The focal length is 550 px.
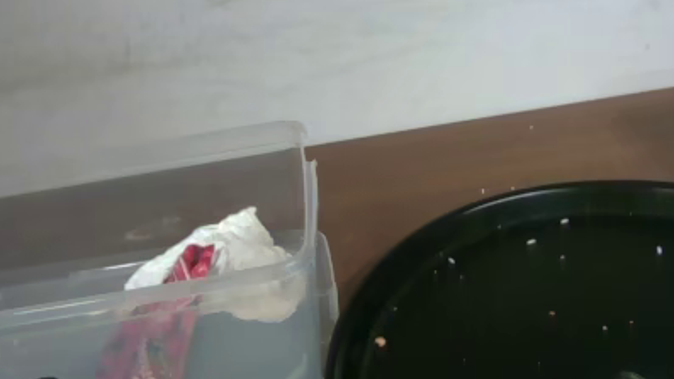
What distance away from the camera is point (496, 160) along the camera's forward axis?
0.54 m

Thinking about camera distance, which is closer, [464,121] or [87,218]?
[87,218]

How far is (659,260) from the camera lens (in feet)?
1.21

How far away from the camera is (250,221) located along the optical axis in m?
0.39

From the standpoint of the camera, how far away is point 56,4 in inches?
21.61

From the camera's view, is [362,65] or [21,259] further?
[362,65]

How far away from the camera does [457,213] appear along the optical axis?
424 mm

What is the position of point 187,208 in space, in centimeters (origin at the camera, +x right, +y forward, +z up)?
(-11.9, 43.9, -1.5)

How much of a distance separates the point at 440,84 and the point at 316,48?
0.14 meters

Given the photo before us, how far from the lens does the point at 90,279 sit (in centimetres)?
44.6

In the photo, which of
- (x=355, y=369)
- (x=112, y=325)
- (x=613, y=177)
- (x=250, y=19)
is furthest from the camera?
(x=250, y=19)

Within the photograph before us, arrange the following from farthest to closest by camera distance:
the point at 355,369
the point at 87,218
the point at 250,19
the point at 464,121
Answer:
the point at 464,121, the point at 250,19, the point at 87,218, the point at 355,369

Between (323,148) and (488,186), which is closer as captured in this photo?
(488,186)

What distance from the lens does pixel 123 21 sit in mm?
562

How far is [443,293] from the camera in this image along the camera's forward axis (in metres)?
0.37

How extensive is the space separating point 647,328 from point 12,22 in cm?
60.9

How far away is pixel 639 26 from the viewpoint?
60.9 centimetres

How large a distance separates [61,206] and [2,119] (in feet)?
0.77

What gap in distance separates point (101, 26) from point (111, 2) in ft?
0.09

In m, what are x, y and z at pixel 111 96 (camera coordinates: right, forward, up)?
(-0.241, 0.594, 0.099)

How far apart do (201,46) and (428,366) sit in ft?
1.35

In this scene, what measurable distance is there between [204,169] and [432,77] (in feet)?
0.99

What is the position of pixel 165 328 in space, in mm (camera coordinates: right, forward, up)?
(-80, 254, -65)
